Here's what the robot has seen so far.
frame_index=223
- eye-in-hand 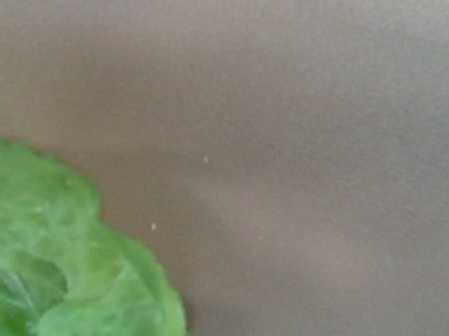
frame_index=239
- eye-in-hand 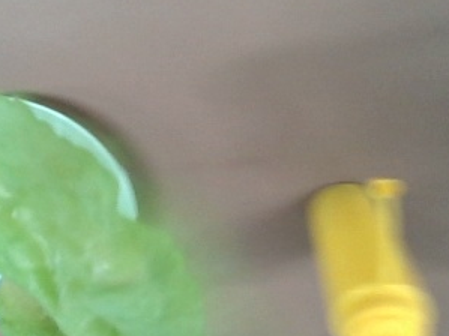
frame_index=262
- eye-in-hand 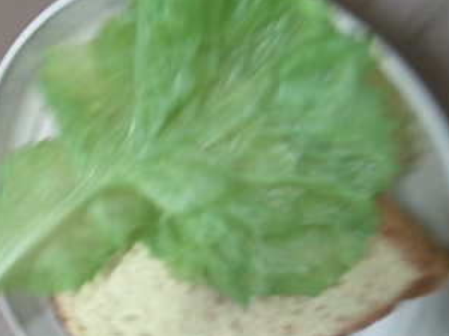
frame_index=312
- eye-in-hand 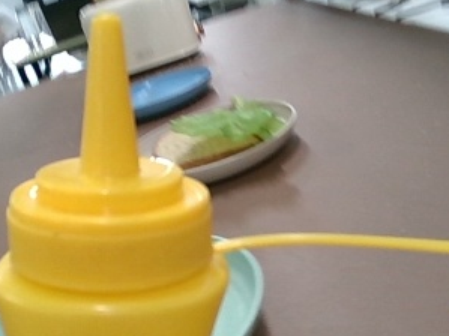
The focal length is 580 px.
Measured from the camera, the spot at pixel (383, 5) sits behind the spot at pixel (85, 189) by 110.0 centimeters.
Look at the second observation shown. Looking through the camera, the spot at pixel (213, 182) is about 43.8 centimeters away.
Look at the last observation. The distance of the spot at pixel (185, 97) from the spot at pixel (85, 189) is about 80.3 centimeters.
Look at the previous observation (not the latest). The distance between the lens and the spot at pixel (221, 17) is 16.4 centimeters.
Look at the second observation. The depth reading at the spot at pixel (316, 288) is 46.8 centimeters.
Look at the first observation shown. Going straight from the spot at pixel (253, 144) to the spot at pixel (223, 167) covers 0.8 centimeters.
